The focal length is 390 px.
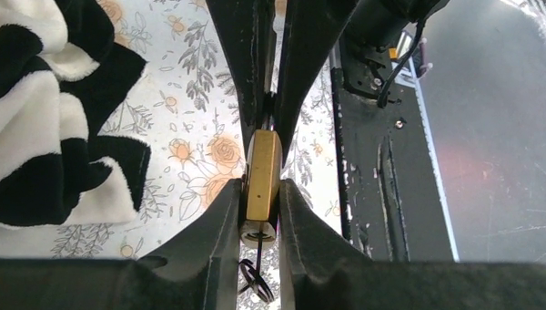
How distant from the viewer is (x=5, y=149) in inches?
7.98

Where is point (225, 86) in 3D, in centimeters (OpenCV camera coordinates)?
(-4.6, -6.6, 37.2)

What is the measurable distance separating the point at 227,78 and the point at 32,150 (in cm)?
20.5

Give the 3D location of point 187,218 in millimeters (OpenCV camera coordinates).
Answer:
(-65, 48, 300)

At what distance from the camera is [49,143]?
0.695 ft

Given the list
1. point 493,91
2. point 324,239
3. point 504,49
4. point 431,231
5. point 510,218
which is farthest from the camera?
point 504,49

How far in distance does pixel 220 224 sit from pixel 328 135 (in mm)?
313

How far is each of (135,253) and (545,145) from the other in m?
0.578

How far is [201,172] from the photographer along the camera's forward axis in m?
0.322

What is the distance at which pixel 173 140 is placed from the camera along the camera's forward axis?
323 mm

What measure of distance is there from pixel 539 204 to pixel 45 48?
0.558 metres

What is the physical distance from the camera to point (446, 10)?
2.069 ft

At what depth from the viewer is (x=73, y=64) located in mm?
288

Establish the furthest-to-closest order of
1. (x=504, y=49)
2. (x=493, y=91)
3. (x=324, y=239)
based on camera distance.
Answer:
(x=504, y=49), (x=493, y=91), (x=324, y=239)

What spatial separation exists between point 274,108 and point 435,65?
47.3 centimetres

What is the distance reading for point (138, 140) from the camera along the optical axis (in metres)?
0.291

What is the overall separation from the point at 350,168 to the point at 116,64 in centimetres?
23.6

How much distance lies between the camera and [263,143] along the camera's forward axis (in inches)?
5.06

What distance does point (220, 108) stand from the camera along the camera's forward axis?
35.8 cm

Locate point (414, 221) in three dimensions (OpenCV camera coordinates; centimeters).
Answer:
(14.0, 6.5, 39.3)

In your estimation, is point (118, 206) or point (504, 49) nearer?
point (118, 206)

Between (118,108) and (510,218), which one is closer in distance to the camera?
(118,108)

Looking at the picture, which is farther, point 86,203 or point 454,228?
point 454,228
